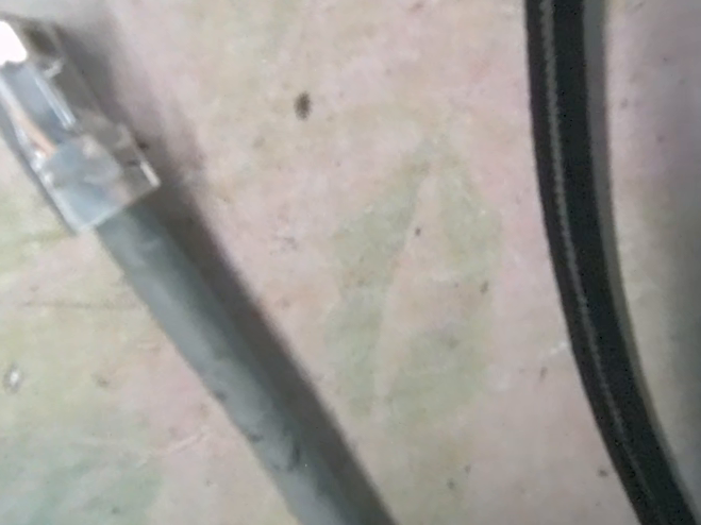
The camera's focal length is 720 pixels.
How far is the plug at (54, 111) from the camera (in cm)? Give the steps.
Physical size ~ 1.1 cm
Opposite edges: (8, 144), (89, 87)
Size in the image = sqrt((89 - 8)**2 + (144 - 87)**2) = 99 px
Distance = focal length * physical size / size in the image = 720 * 1.1 / 99 = 8.0 cm
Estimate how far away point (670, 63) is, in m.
0.091
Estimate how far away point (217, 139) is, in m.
0.087
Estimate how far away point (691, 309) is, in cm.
9.7
